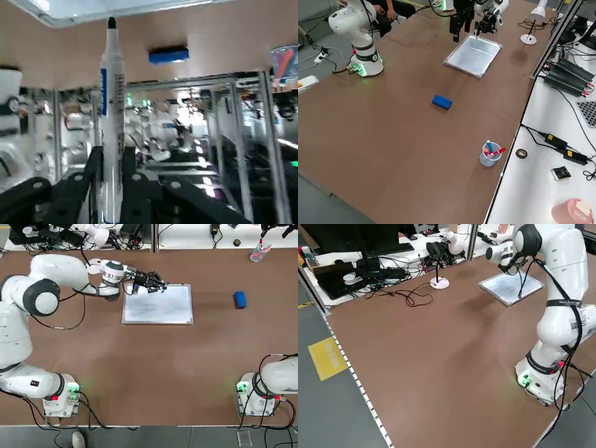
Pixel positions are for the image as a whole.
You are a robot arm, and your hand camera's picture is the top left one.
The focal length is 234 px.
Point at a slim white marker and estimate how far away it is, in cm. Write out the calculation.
Location: (112, 116)
Opposite edges: (101, 120), (124, 120)
Size in pixels = 124 - 101 = 23 px
Real size ≈ 1.4 cm
Distance = focal length * real size / size in pixels = 234 * 1.4 / 23 = 14.2 cm
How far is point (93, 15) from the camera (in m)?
0.349
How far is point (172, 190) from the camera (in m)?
0.099
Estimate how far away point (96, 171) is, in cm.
11.9
